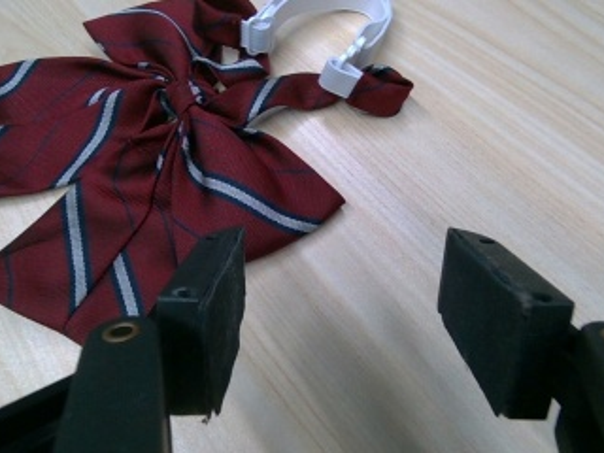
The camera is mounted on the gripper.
[request] How far is the white plastic clasp near (340, 78) from where the picture was taken? A rough figure will do. Use a full sentence.
[reply] From the viewpoint of this photo, the white plastic clasp near (340, 78) is 15 cm away.
[request] Please tell me the depth of the spot at (482, 223) as seen from the camera. A rough figure will do. Use a full sentence.
[reply] The camera sees the spot at (482, 223) at a depth of 14 cm.
[request] Report the point-to-point distance between the spot at (282, 123) and the white plastic clasp near (340, 78). A rough figure will do. Use a full sentence.
[reply] The vector from the spot at (282, 123) to the white plastic clasp near (340, 78) has a length of 3 cm.
[request] Looking at this photo, what's the depth of the spot at (480, 419)? A rough figure will do. Use a full sentence.
[reply] Looking through the camera, the spot at (480, 419) is about 12 cm away.
[request] What depth would a depth sensor at the camera report for the spot at (189, 348)? A rough figure will do. Use a full sentence.
[reply] The camera sees the spot at (189, 348) at a depth of 7 cm.
[request] Camera-to-spot at (425, 83) range? A rough figure will do. Use a full sentence.
[reply] In this image, the depth of the spot at (425, 83) is roughly 16 cm.
[request] From where this photo was taken, how far away is the spot at (31, 168)? A rough figure will do. Use a full sentence.
[reply] The spot at (31, 168) has a depth from the camera of 15 cm.
[request] Straight-line distance, the spot at (425, 83) to the spot at (482, 223)? A rough figure will do. Use a full sentence.
[reply] Going straight from the spot at (425, 83) to the spot at (482, 223) covers 6 cm.
